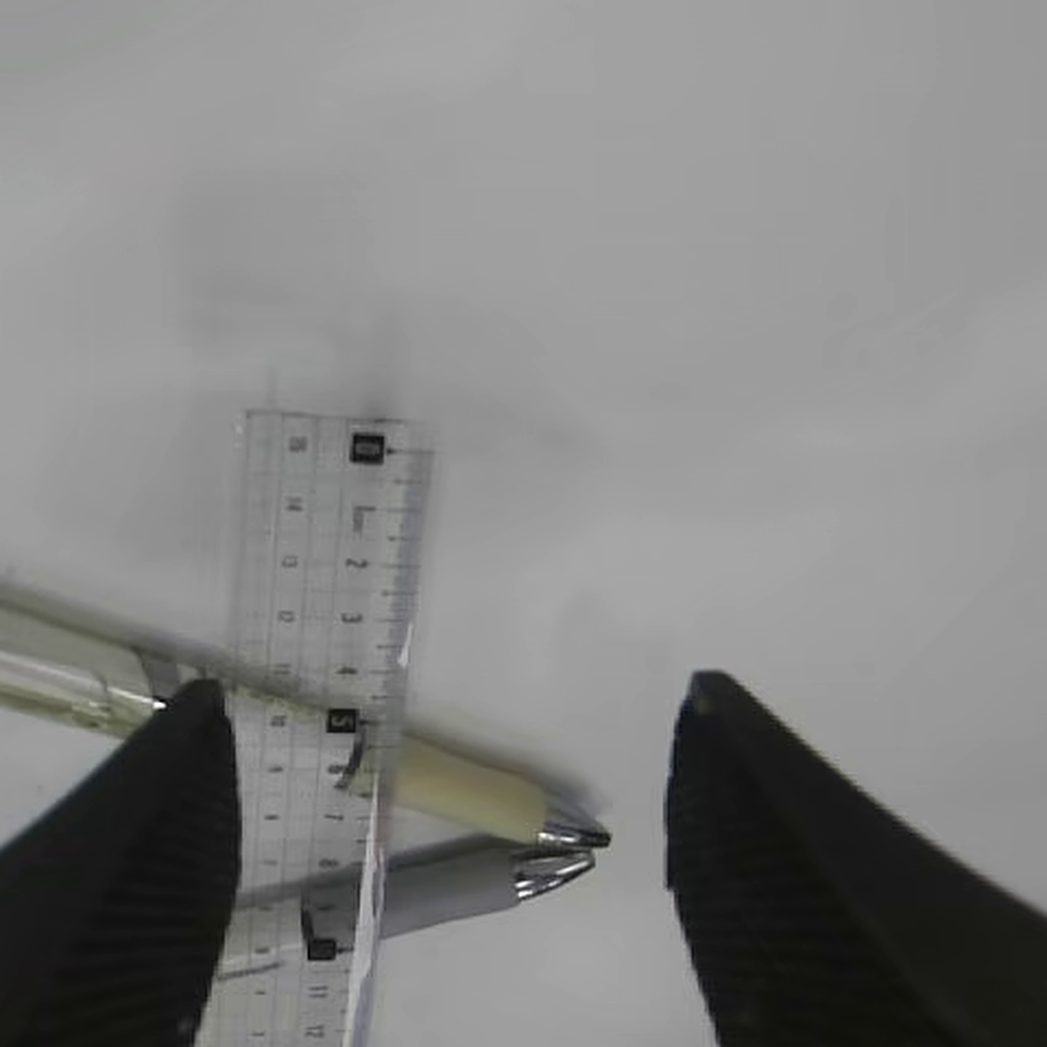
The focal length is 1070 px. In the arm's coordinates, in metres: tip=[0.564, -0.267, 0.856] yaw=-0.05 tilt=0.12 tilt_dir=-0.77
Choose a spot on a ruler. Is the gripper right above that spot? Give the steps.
Ruler: pixel (332, 485)
Where the gripper would land: (413, 473)
Offset right in the picture ≈ -0.013 m
Offset up in the picture ≈ -0.002 m
Picture right, in the arm's axes = (cos(yaw), sin(yaw)) = (cos(-0.05), sin(-0.05)) = (0.999, -0.050)
Picture up, in the arm's axes = (-sin(yaw), cos(yaw)) = (0.050, 0.999)
Move = offset right × picture right + offset up × picture up = -0.013 × (0.999, -0.050) + (-0.002) × (0.050, 0.999) = (-0.013, -0.001) m
New position = tip + move = (0.564, -0.267) + (-0.013, -0.001) = (0.551, -0.268) m
Distance to move = √((-0.013)² + (-0.001)²) = 0.013 m
Lined up (within 0.02 m)? 0.013 < 0.02, so yes
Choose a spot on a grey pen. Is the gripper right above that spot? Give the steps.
Grey pen: pixel (289, 925)
Where the gripper would land: (413, 473)
Offset right in the picture ≈ -0.025 m
Offset up in the picture ≈ -0.087 m
Picture right, in the arm's axes = (cos(yaw), sin(yaw)) = (cos(-0.05), sin(-0.05)) = (0.999, -0.050)
Picture up, in the arm's axes = (-sin(yaw), cos(yaw)) = (0.050, 0.999)
Move = offset right × picture right + offset up × picture up = -0.025 × (0.999, -0.050) + (-0.087) × (0.050, 0.999) = (-0.029, -0.086) m
New position = tip + move = (0.564, -0.267) + (-0.029, -0.086) = (0.535, -0.353) m
Distance to move = √((-0.029)² + (-0.086)²) = 0.091 m
Lined up (within 0.02 m)? 0.091 ≥ 0.02, so no
